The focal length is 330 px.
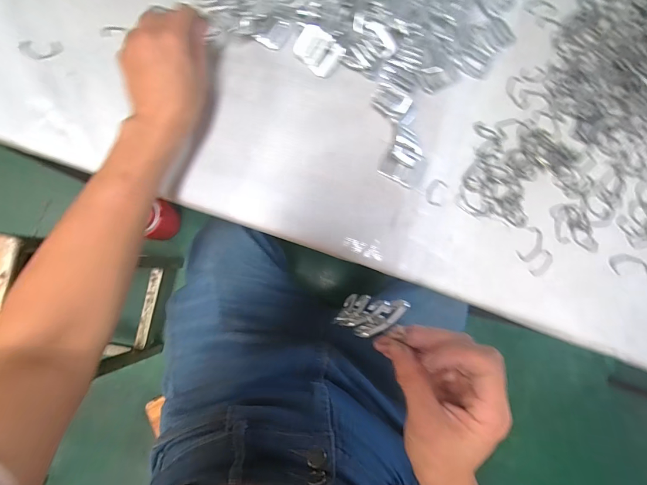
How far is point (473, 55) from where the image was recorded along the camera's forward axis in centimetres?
38.2

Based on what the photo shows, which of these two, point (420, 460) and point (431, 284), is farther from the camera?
point (431, 284)

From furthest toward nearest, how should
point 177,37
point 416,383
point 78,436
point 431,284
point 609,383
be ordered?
point 609,383, point 78,436, point 431,284, point 177,37, point 416,383

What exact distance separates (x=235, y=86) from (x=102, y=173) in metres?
0.175

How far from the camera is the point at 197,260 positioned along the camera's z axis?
0.511 meters

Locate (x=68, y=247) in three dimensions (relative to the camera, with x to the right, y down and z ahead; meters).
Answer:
(-0.191, 0.004, 0.246)

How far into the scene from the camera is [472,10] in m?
0.382

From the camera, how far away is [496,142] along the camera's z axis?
14.77 inches

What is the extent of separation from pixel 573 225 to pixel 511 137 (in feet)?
0.402

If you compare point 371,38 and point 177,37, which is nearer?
point 177,37

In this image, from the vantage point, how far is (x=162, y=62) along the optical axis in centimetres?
28.2

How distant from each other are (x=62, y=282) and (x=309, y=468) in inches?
9.79

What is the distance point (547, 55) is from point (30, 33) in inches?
23.42

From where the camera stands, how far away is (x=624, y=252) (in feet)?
1.217

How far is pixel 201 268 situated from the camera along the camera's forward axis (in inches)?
19.07

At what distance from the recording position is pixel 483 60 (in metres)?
0.384

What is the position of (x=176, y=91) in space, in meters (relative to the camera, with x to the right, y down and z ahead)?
(-0.131, -0.135, 0.290)

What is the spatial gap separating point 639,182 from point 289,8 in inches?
17.67

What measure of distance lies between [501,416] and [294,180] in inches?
10.95

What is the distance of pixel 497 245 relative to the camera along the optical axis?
0.366 m

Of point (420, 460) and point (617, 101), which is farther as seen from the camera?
point (617, 101)

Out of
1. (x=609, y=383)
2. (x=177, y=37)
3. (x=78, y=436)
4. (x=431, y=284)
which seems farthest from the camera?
(x=609, y=383)

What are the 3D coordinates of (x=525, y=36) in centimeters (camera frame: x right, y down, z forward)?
(24.1, -24.5, 39.0)
